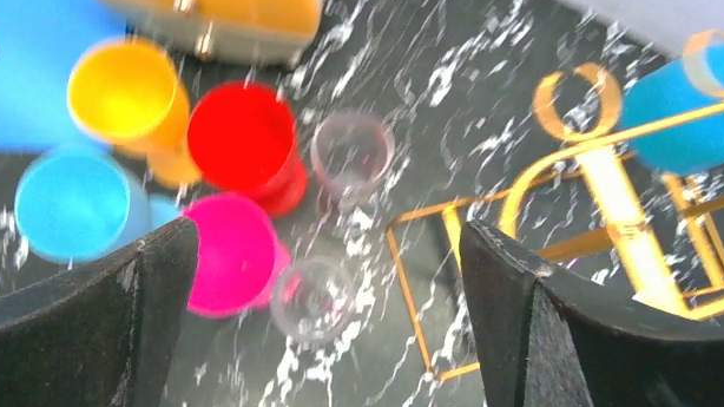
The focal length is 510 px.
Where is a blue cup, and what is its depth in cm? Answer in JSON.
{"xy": [83, 208], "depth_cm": 42.5}
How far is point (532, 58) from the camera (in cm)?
59.5
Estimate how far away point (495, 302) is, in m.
0.115
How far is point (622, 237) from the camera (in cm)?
21.0
